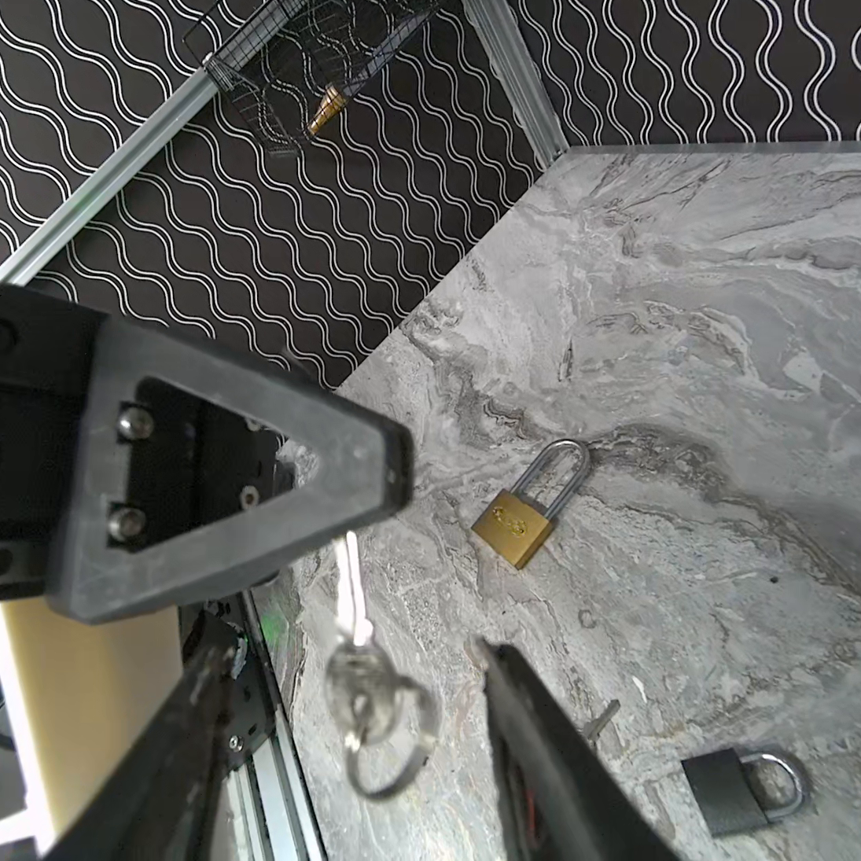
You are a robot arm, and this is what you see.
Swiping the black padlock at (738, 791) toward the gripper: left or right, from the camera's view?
Left.
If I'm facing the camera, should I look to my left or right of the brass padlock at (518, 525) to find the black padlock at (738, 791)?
Left.
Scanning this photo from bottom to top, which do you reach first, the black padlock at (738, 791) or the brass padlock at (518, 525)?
The black padlock.
